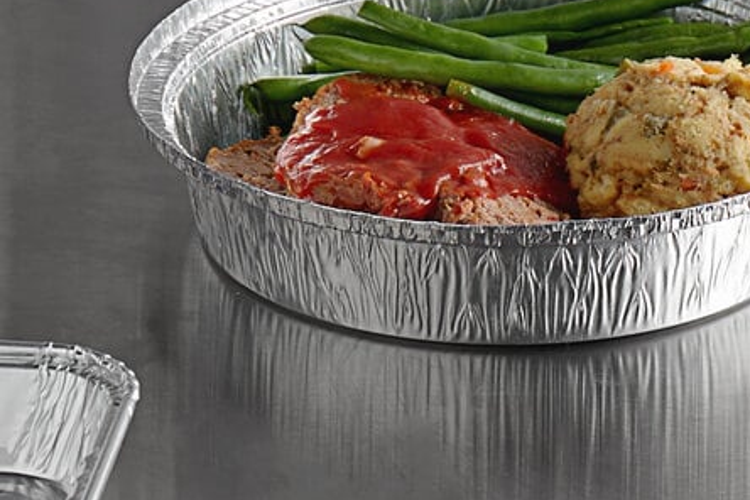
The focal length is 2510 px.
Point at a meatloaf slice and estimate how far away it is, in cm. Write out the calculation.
Position in the image: (365, 183)
Opposite edges: (213, 149), (568, 213)
Size in the image = sqrt((568 - 213)^2 + (213 - 149)^2) = 361 px
Physical size ≈ 10.1 cm
Depth = focal length * physical size / size in the image = 2510 * 10.1 / 361 = 70.2 cm
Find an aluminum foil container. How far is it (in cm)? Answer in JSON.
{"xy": [485, 259], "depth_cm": 67.3}
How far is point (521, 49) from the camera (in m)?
0.781
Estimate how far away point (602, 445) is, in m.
0.664
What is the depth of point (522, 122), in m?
0.756
